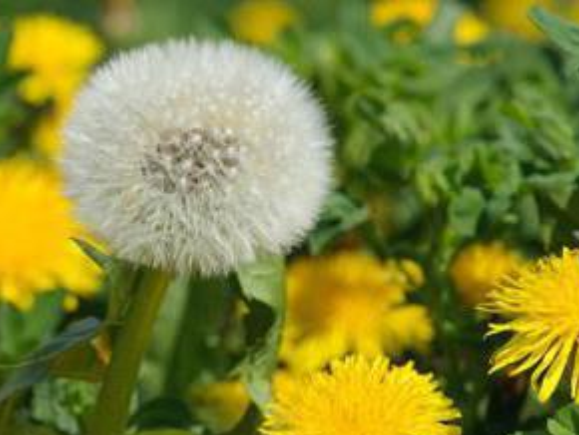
Do you know how wide the dandelion seed at pixel (196, 156) is?
(a) 4cm
(b) 3cm
(c) 6cm
(d) 9cm
=> a
